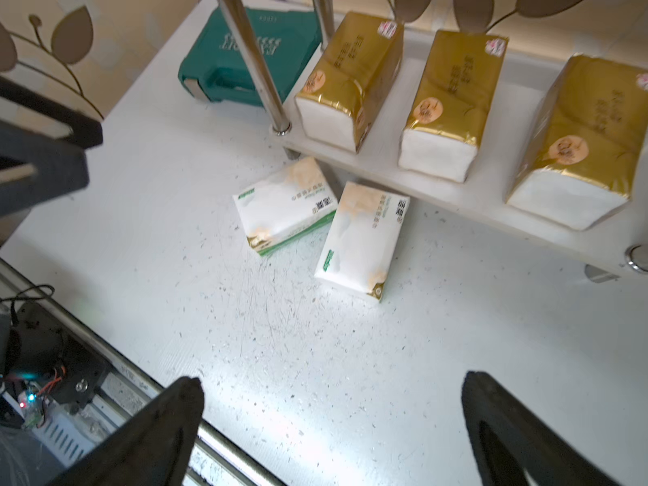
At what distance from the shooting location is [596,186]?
0.769ft

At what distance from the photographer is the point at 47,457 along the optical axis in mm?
381

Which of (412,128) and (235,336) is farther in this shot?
(235,336)

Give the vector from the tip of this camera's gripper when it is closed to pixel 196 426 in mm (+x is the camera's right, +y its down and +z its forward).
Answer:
(-48, 13, 5)

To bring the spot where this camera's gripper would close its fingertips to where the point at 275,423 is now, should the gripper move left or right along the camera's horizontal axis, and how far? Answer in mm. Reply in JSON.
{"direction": "left", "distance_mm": 64}

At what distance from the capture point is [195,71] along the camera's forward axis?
1.639ft

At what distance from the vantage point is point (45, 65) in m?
0.53

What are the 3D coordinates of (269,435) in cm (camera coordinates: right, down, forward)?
(-6.9, 23.0, 35.3)

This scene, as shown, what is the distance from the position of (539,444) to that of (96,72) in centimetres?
87.6

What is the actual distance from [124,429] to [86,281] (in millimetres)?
518

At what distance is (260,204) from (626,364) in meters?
0.49

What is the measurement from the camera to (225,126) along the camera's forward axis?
52.1 cm

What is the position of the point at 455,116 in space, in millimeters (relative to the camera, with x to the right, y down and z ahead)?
(136, -123, 279)

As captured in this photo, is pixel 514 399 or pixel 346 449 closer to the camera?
pixel 514 399

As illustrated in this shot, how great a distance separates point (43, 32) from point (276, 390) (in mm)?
739

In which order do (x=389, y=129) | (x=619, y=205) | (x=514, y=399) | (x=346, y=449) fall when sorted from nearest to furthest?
(x=514, y=399)
(x=619, y=205)
(x=346, y=449)
(x=389, y=129)

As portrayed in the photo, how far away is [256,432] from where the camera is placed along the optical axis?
1.167 ft

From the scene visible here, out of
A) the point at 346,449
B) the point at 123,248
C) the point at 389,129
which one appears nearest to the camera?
the point at 346,449

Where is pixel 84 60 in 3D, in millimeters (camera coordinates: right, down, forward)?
(-514, -365, 578)

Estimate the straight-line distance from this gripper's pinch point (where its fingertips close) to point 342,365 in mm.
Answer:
290

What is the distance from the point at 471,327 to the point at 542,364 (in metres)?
0.09

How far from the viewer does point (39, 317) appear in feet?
1.45

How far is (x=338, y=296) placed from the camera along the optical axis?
395mm

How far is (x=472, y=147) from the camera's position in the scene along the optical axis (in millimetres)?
273

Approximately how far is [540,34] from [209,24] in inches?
23.43

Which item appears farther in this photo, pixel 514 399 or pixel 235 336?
pixel 235 336

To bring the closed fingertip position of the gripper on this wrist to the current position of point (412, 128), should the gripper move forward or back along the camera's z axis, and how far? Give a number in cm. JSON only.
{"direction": "forward", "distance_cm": 18.9}
